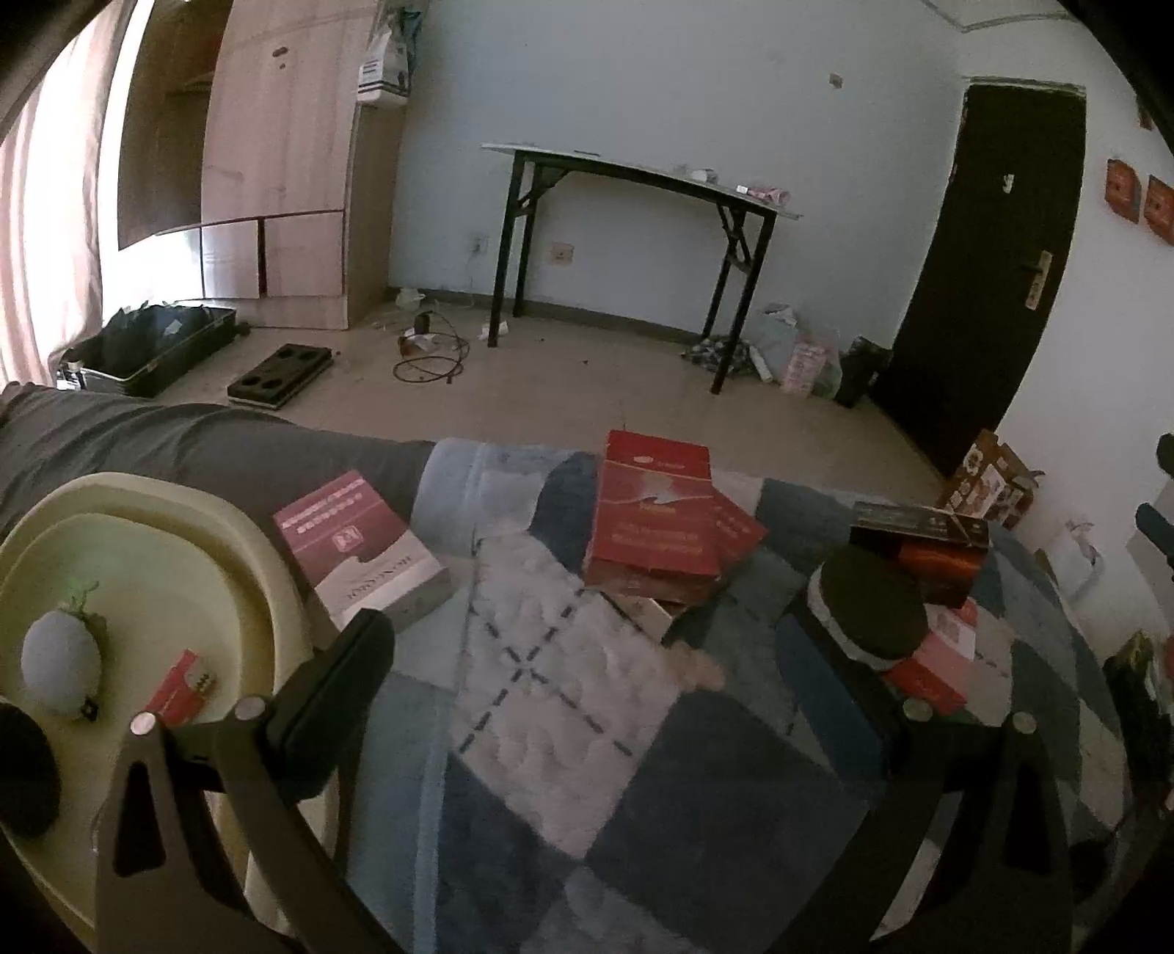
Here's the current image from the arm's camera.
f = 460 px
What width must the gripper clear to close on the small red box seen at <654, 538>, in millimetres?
57 millimetres
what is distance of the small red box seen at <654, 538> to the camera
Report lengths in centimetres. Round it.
Around 20 centimetres.
